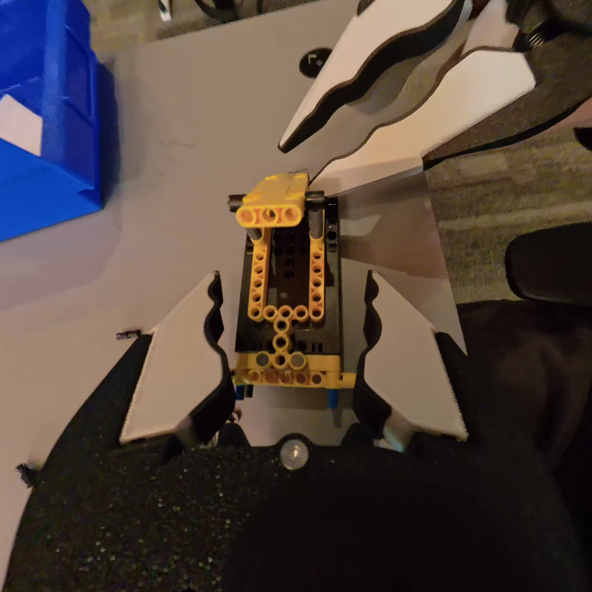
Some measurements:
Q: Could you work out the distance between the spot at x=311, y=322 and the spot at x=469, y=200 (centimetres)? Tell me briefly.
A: Measured point to point, the spot at x=311, y=322 and the spot at x=469, y=200 are 107.8 cm apart.
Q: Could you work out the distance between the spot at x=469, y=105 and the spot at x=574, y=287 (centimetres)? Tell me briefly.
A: Measured point to point, the spot at x=469, y=105 and the spot at x=574, y=287 are 23.1 cm apart.
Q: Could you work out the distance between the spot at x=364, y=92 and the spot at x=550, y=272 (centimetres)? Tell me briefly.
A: Measured point to point, the spot at x=364, y=92 and the spot at x=550, y=272 are 24.2 cm apart.
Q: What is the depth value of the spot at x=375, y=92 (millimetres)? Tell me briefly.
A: The spot at x=375, y=92 sits 144 mm from the camera.
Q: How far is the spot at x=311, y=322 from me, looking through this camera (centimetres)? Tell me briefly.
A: The spot at x=311, y=322 has a depth from the camera of 12.9 cm.
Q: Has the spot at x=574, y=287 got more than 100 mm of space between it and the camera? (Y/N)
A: Y
